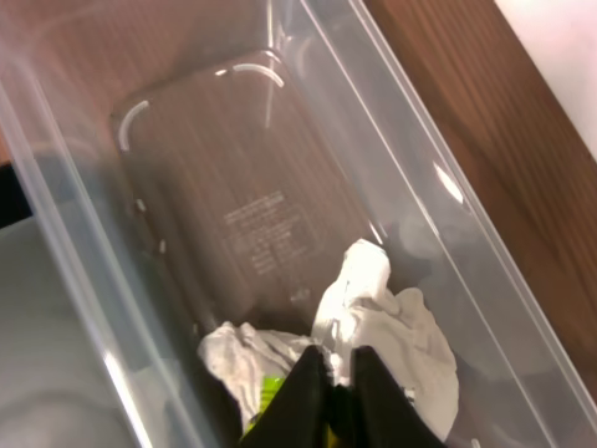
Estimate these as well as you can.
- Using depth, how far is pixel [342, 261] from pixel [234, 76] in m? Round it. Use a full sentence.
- Going straight from pixel [342, 261] to pixel [234, 76] covers 0.13m.
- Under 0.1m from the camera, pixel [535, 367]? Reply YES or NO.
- NO
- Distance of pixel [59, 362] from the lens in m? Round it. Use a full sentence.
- Pixel [59, 362] sits 0.21m from the camera.
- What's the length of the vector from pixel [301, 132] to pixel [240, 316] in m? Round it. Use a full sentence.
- As the crow flies, pixel [301, 132] to pixel [240, 316] is 0.11m.
